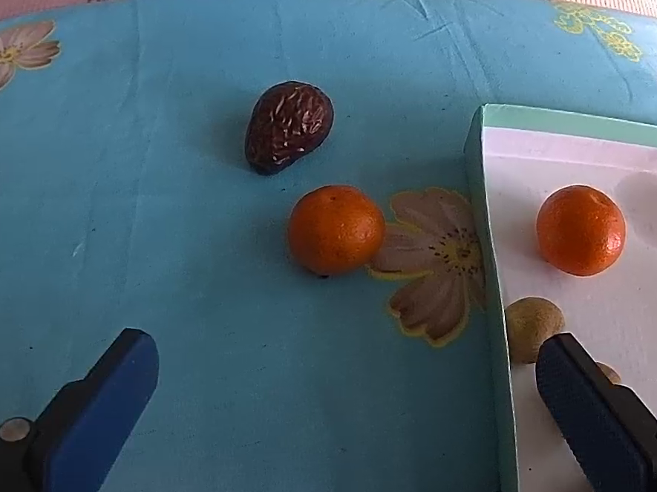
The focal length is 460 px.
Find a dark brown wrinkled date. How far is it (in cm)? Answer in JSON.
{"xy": [292, 116], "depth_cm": 19.1}
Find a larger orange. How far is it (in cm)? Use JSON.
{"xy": [580, 224], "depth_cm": 15.7}
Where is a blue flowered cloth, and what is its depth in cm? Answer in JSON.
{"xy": [32, 187], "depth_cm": 18.6}
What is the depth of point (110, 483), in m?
0.120
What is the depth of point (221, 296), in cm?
16.7
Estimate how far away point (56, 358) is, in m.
0.143
